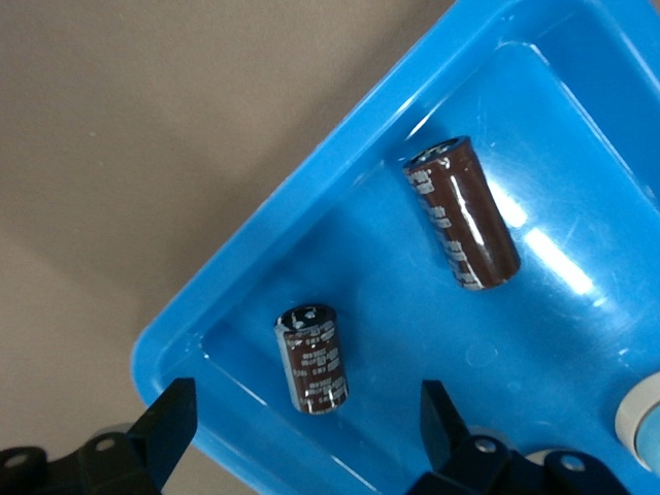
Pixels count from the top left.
Someone named the side of the short capacitor @ [310, 359] that the longer capacitor @ [461, 212] is on and got it wrong. Which side did they name, left or right? Answer in JSON.
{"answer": "left"}
Measured horizontally, which is nearer the left border of the photo: the longer capacitor @ [461, 212] or the short capacitor @ [310, 359]? Answer in JSON.
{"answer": "the short capacitor"}
If you cropped rows off the top of the photo one at a time, which of the longer capacitor @ [461, 212] or the short capacitor @ [310, 359] would disappear first? Answer in JSON.
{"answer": "the longer capacitor"}
If the picture were mirrored top-to-bottom, would the longer capacitor @ [461, 212] then sit nearer the top edge than the short capacitor @ [310, 359]? Answer in JSON.
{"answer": "no"}
